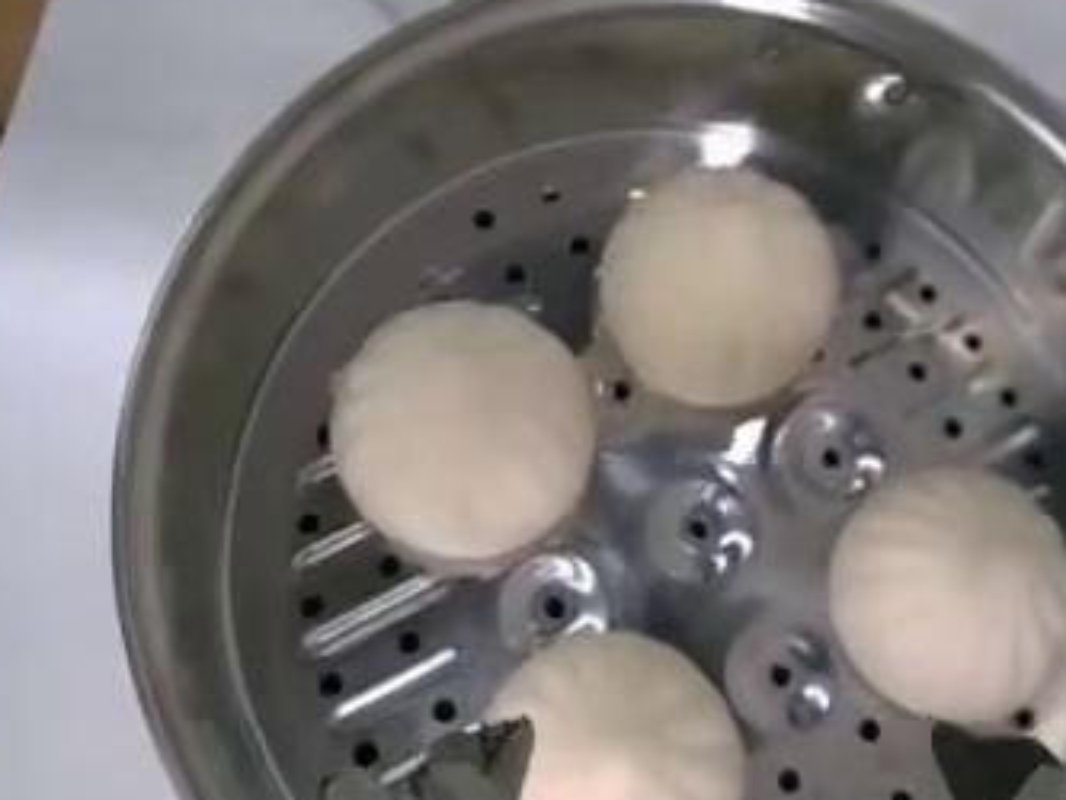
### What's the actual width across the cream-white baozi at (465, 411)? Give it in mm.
75 millimetres

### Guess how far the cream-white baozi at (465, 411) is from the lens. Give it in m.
0.29 metres

